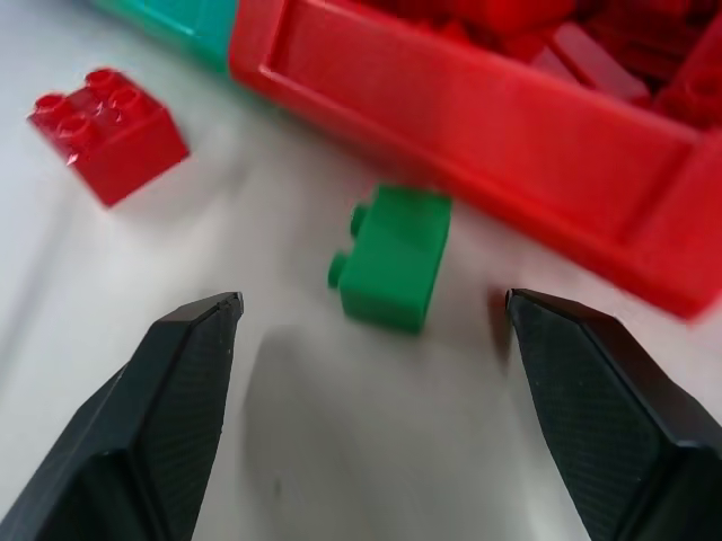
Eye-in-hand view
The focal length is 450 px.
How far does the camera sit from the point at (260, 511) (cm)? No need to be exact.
9 cm.
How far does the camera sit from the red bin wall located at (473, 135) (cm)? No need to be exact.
8 cm.
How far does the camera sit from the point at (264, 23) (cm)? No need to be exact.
9 cm.
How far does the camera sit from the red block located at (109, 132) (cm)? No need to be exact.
12 cm.
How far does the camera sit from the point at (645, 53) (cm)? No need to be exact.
10 cm.
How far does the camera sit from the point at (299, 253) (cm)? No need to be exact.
12 cm.
